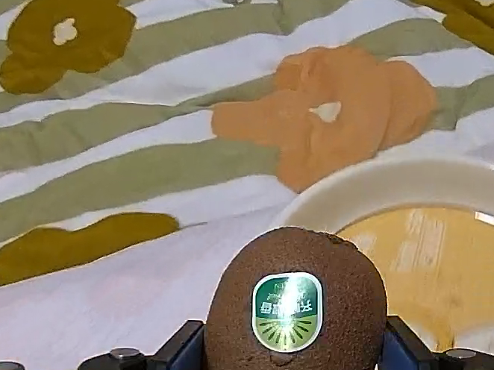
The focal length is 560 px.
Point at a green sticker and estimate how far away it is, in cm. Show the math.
Pixel: (286, 311)
Opposite edges: (287, 272), (287, 353)
Size in pixels = 353 - 272 = 81 px
True size: about 2.0 cm
Depth = focal length * true size / size in pixels = 560 * 2.0 / 81 = 13.8 cm
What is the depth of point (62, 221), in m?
0.622
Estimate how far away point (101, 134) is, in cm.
70.1
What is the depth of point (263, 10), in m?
0.804
